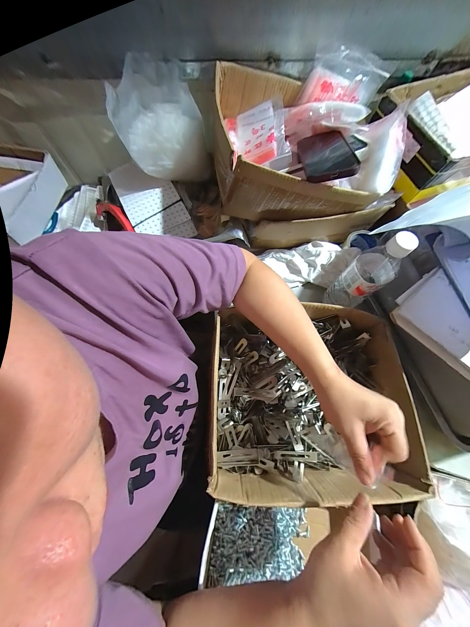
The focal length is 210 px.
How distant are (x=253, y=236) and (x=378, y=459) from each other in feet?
1.432

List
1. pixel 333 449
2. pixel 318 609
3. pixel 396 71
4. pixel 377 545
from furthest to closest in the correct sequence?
pixel 396 71 > pixel 333 449 > pixel 377 545 > pixel 318 609

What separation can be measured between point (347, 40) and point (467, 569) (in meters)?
0.881

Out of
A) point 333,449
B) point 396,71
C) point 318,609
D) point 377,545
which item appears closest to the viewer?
point 318,609

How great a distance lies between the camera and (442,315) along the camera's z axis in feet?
1.046

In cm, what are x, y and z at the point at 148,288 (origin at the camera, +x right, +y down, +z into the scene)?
(-8.7, -2.6, 21.0)

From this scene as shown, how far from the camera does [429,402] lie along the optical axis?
41.6 centimetres

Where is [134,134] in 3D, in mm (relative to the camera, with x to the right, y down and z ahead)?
(-201, -359, 417)

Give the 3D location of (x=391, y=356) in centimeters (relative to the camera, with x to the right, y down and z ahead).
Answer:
(27.2, 7.5, 36.2)

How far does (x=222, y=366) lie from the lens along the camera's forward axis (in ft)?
1.202

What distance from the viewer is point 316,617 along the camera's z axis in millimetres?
186

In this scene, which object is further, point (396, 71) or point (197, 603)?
point (396, 71)

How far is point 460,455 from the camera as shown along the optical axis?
38.8 cm

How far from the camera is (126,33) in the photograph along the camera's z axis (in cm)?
32.5

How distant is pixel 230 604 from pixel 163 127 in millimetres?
722

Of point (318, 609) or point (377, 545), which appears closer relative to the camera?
point (318, 609)

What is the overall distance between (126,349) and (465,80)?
831mm

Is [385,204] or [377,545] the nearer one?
[377,545]

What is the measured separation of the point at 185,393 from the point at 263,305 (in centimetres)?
17.0

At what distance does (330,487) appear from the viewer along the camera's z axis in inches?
11.76

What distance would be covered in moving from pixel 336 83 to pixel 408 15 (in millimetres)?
160

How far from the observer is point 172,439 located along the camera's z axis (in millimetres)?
306

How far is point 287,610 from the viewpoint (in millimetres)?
196
